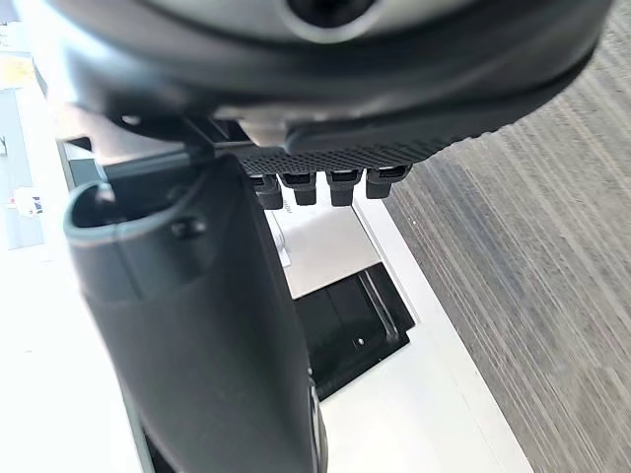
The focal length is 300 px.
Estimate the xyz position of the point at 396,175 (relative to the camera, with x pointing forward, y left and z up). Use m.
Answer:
(0.113, -0.029, 0.025)

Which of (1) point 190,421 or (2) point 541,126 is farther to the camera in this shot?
(2) point 541,126

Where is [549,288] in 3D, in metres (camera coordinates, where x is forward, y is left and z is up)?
(0.652, -0.506, -0.103)

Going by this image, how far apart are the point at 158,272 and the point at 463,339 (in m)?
0.955

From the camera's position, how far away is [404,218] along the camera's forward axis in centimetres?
93.6

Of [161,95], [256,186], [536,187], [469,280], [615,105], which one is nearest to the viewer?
[161,95]

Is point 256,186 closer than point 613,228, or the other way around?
point 256,186

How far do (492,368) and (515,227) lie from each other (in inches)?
15.29

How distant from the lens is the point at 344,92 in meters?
0.047

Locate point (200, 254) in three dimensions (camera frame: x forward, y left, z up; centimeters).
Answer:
(4.7, 1.9, -0.2)

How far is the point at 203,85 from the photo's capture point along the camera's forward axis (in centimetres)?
4.4

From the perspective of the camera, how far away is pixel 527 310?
69.5 centimetres

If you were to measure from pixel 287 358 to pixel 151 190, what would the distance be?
0.042m

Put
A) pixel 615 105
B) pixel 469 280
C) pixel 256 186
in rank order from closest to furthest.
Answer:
pixel 256 186, pixel 615 105, pixel 469 280

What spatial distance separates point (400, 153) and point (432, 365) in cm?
78.0

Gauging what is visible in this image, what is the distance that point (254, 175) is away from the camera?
3.89 inches

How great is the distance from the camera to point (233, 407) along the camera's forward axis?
0.055m

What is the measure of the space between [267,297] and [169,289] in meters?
0.019

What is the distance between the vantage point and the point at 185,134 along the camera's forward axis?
5.1 centimetres

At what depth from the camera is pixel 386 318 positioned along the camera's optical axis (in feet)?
1.425

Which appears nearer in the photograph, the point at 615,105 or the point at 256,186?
the point at 256,186

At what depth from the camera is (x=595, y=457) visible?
62.5 centimetres

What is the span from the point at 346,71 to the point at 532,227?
2.535 feet
